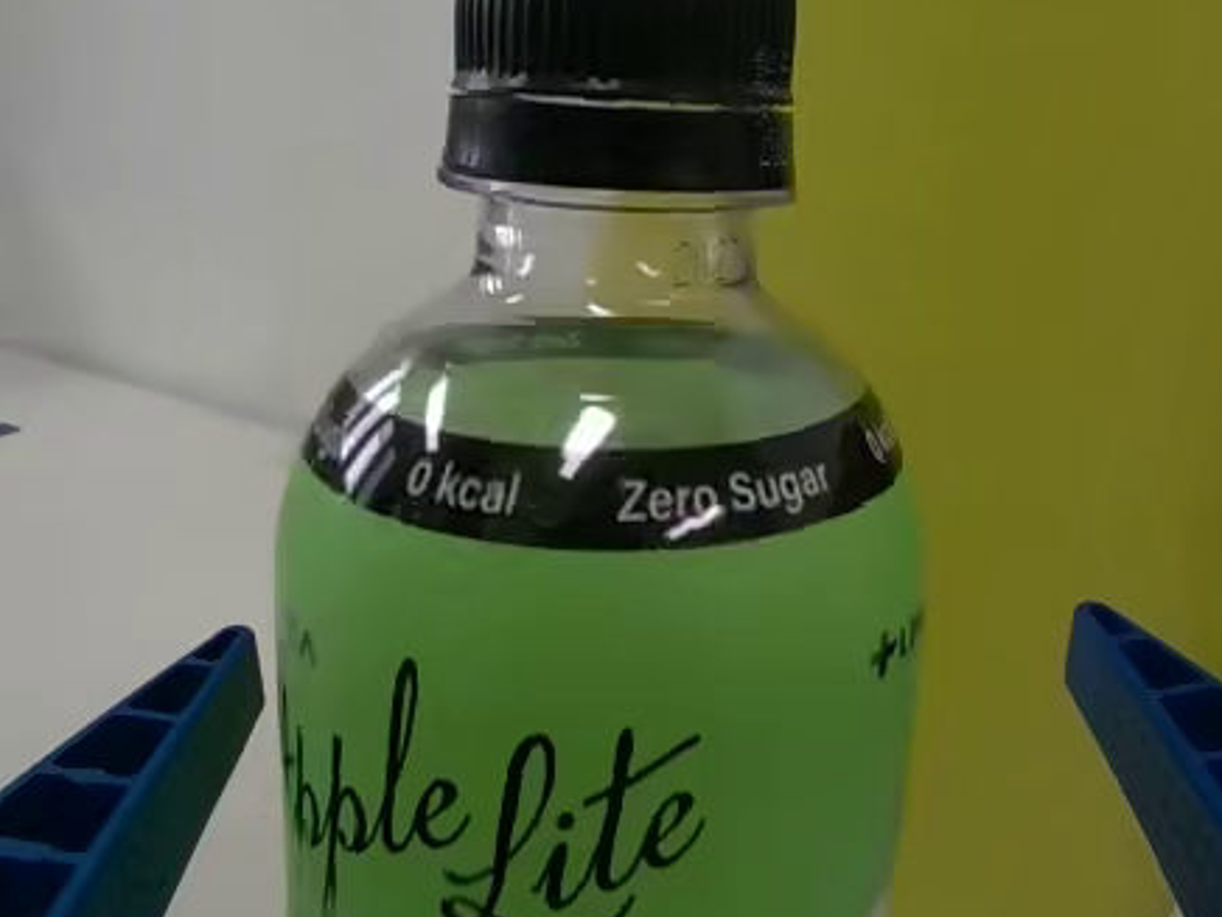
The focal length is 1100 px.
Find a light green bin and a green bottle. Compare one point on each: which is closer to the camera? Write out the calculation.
Light green bin: pixel (1119, 354), depth ≈ 19.3 cm
Green bottle: pixel (601, 747), depth ≈ 8.1 cm
Compare the depths: 8.1 < 19.3
Closer: green bottle
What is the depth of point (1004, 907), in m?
0.24
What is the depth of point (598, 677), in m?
0.08
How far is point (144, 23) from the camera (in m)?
0.57
